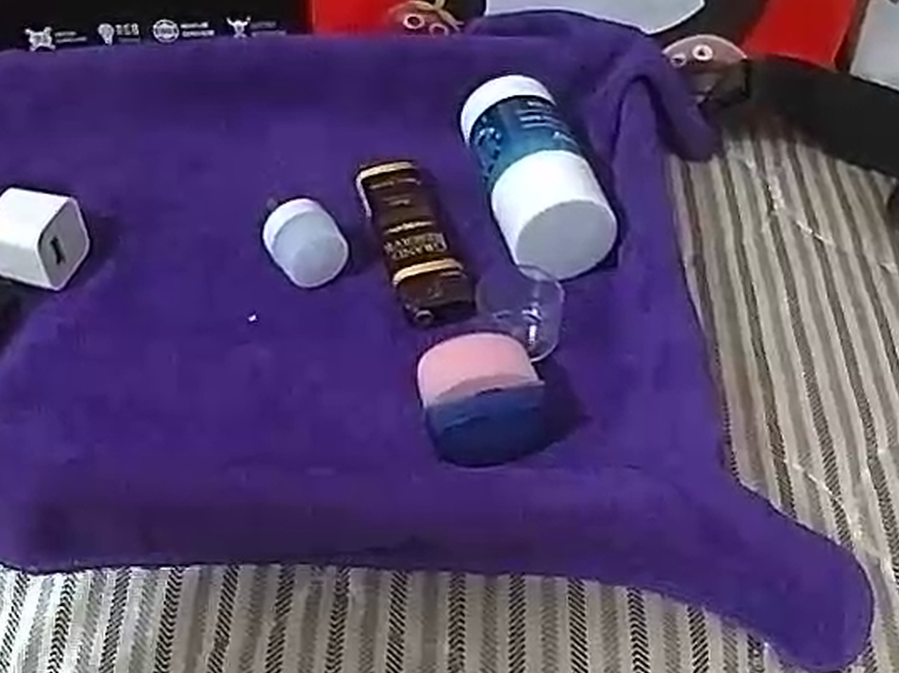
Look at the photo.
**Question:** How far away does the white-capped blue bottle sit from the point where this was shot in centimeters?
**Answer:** Roughly 31.8 centimeters

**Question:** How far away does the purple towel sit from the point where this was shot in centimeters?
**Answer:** Roughly 29.8 centimeters

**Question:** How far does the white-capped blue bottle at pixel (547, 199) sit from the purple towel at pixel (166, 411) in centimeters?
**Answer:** Roughly 13.6 centimeters

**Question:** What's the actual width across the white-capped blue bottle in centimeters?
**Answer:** Roughly 3.4 centimeters

